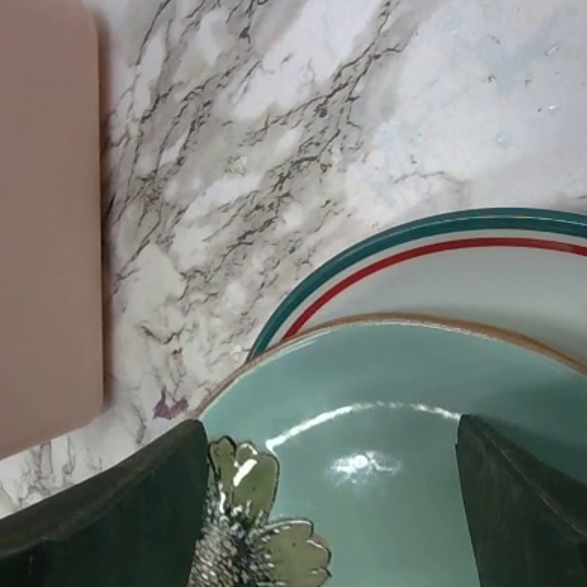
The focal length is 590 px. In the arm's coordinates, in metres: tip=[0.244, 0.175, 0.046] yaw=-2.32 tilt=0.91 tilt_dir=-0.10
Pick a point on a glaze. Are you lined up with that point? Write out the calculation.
Glaze: at (426, 488)
Where the gripper would land if lowered straight down: (376, 415)
Offset right in the picture ≈ 0.013 m
Offset up in the picture ≈ -0.020 m
Picture right, in the arm's axes = (cos(yaw), sin(yaw)) = (cos(-2.32), sin(-2.32)) = (-0.681, -0.732)
Picture up, in the arm's axes = (-sin(yaw), cos(yaw)) = (0.732, -0.681)
Move = offset right × picture right + offset up × picture up = 0.013 × (-0.681, -0.732) + (-0.020) × (0.732, -0.681) = (-0.023, 0.004) m
New position = tip + move = (0.244, 0.175) + (-0.023, 0.004) = (0.221, 0.179) m
Length of the move = √((-0.023)² + 0.004²) = 0.023 m
Lined up (within 0.02 m)? 0.023 ≥ 0.02, so no
